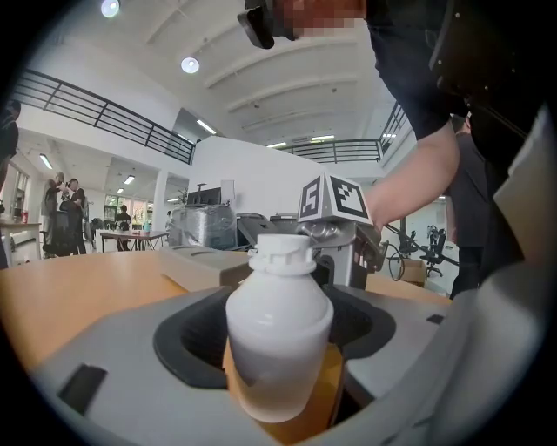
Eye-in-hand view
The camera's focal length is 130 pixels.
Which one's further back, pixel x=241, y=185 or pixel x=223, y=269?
pixel x=241, y=185

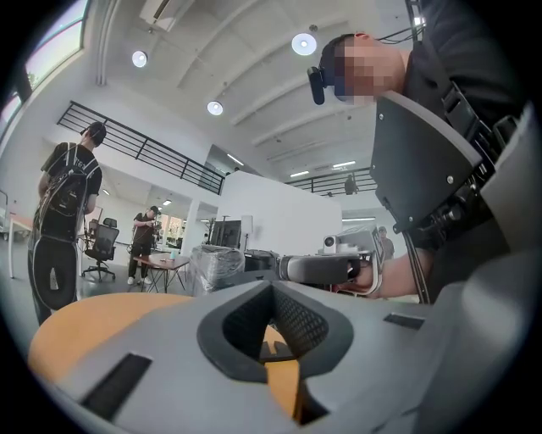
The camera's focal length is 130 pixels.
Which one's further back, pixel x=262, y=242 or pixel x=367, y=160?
pixel x=367, y=160

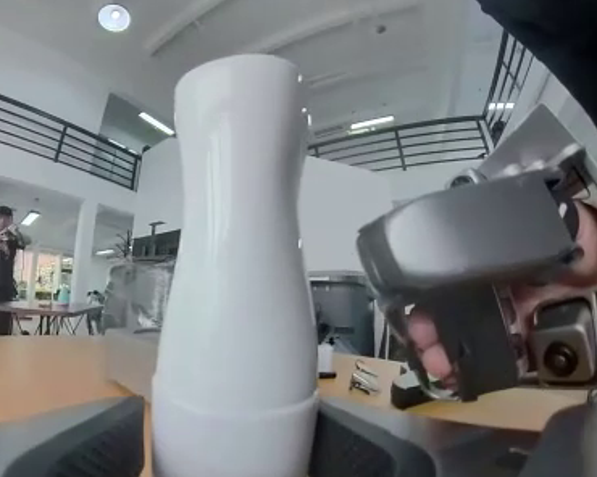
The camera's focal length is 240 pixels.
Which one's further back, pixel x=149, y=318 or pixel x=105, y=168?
pixel x=105, y=168

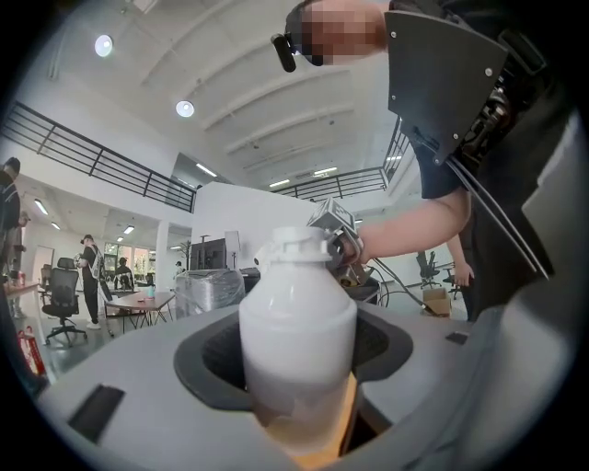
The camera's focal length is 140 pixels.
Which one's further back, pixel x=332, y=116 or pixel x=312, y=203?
pixel x=332, y=116

